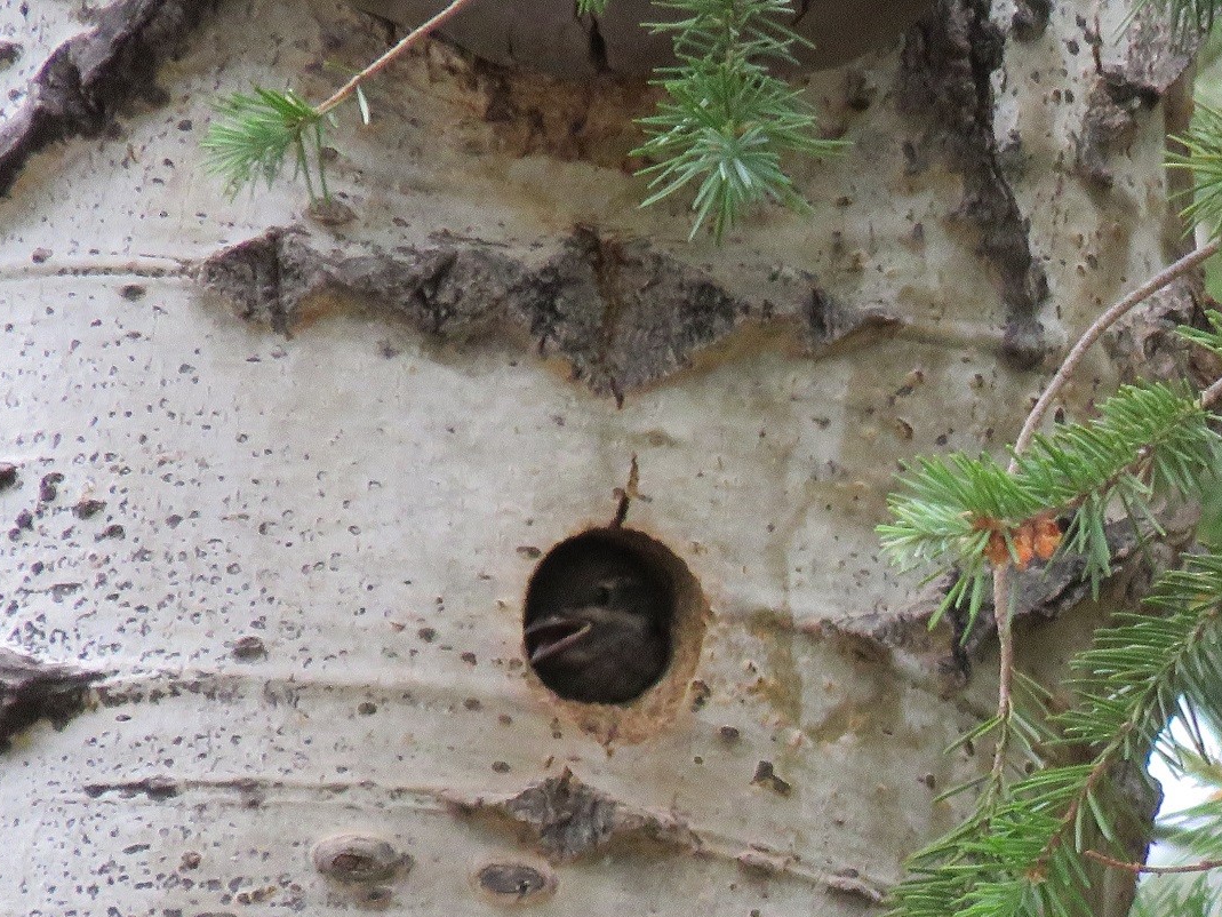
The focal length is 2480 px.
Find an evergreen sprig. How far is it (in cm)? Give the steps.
Position in the image: (1048, 487)
Endpoints: (886, 550), (1213, 424)
Size in the image = √((1213 - 886)² + (550 - 424)²) = 350 px
Physical size ≈ 7.9 cm
Depth = focal length × physical size / size in the image = 2480 × 7.9 / 350 = 56.0 cm
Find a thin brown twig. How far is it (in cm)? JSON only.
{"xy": [1102, 328], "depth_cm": 58.4}
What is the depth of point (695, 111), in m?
0.57
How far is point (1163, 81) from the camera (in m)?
0.70
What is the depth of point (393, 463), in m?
0.60
